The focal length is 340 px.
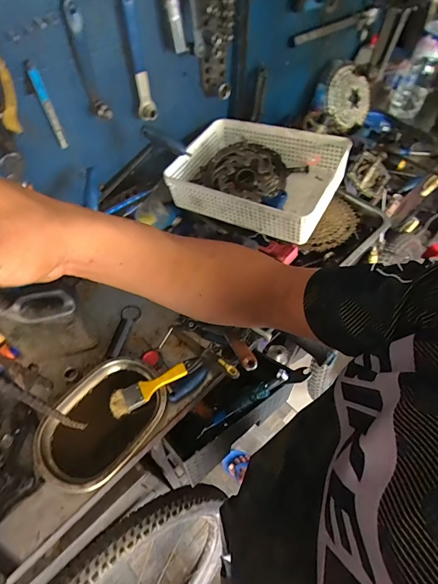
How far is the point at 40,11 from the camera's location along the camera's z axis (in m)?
0.464

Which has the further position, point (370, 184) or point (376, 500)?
point (370, 184)

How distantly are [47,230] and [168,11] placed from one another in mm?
571

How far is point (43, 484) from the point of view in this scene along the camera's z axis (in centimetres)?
53.4

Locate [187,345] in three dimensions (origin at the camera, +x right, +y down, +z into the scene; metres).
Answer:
(-0.060, 0.103, 0.668)

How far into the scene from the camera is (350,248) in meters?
0.724

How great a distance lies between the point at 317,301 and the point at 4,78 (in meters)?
0.496

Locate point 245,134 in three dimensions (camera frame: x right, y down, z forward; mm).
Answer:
(62, -369, 803)

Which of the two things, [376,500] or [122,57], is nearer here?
[376,500]

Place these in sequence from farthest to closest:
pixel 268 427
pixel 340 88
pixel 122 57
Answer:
pixel 268 427
pixel 340 88
pixel 122 57

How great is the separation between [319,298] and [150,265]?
5.98 inches

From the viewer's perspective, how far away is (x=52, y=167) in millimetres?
590

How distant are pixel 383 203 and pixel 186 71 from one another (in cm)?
53.4

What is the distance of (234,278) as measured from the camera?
0.331 m

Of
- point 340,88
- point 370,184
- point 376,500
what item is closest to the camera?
point 376,500

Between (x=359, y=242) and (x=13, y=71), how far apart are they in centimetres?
67.1

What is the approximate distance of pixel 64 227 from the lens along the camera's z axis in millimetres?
208

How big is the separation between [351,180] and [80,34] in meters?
0.648

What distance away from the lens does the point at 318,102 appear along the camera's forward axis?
0.999 metres

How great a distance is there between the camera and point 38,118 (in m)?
0.536

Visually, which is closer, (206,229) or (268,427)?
(206,229)

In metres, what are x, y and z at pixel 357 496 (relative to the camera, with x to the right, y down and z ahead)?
(0.082, 0.121, 0.204)

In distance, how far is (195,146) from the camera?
2.590 ft
